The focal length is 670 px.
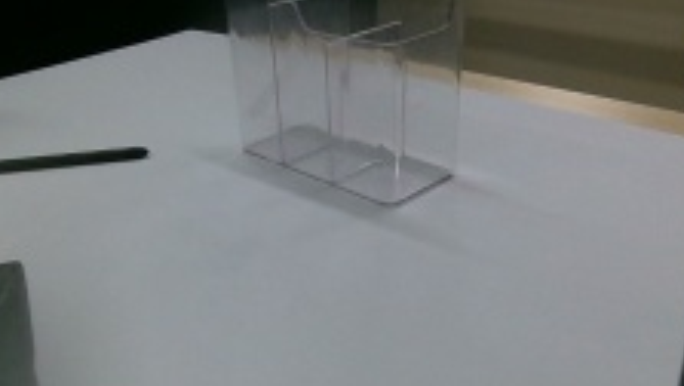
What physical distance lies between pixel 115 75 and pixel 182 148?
204 mm

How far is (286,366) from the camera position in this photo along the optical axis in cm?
23.8

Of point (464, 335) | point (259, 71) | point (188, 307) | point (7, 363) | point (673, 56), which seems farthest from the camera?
point (673, 56)

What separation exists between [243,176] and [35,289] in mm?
139

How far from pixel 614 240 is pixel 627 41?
1.286 meters

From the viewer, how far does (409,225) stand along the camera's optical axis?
0.329 metres

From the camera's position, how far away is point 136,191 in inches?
14.79

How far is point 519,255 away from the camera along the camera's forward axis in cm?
30.1

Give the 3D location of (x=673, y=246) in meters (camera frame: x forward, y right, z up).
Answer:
(0.304, 0.145, -0.024)

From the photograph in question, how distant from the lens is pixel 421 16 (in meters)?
0.360

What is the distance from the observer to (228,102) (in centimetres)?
51.1

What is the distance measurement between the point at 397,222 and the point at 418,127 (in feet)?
0.161

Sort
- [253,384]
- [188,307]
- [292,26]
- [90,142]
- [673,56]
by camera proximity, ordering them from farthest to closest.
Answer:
[673,56]
[90,142]
[292,26]
[188,307]
[253,384]

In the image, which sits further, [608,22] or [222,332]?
[608,22]

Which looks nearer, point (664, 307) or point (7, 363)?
point (7, 363)

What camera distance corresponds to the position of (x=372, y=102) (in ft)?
1.070

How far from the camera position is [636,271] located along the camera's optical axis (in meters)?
0.288

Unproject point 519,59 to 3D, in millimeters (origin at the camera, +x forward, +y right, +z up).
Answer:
(1614, 409, 308)

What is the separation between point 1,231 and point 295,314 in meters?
0.179

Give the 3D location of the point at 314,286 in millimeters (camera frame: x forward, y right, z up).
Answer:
(284, -12, -40)

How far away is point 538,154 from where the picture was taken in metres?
0.400

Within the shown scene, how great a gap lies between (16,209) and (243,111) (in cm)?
14.3

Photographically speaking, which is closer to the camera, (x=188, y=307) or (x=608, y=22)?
(x=188, y=307)
